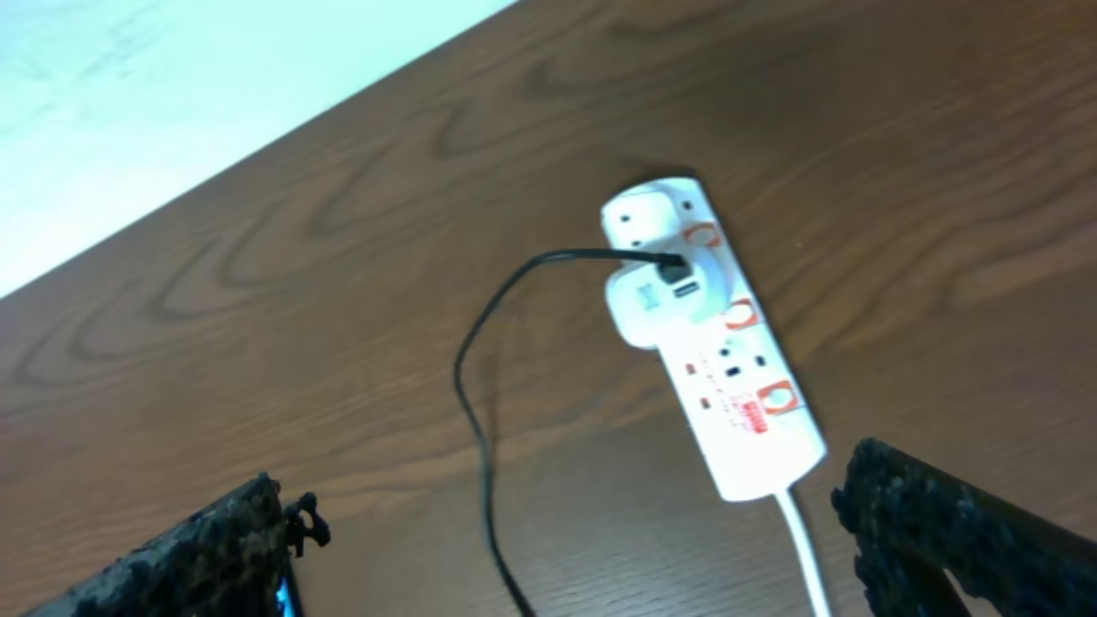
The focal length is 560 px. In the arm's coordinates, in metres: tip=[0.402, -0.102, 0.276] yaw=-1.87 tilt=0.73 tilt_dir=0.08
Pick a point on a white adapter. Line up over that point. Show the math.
White adapter: pixel (688, 314)
Where the gripper would land: (684, 460)
Offset right in the image ≈ 0.011 m
Offset up in the image ≈ 0.084 m
Image right, in the arm's axes = (cos(yaw), sin(yaw)) = (cos(-1.87), sin(-1.87)) = (-0.295, -0.956)
Image up, in the arm's axes = (-sin(yaw), cos(yaw)) = (0.956, -0.295)
Move = offset right * image right + offset up * image up = 0.011 * (-0.295, -0.956) + 0.084 * (0.956, -0.295) = (0.077, -0.035) m
Target = tip + move = (0.402, -0.102) + (0.077, -0.035) = (0.479, -0.137) m
Distance to move = sqrt(0.077^2 + (-0.035)^2) = 0.085 m
Lined up already (within 0.02 m)? 0.085 >= 0.02, so no
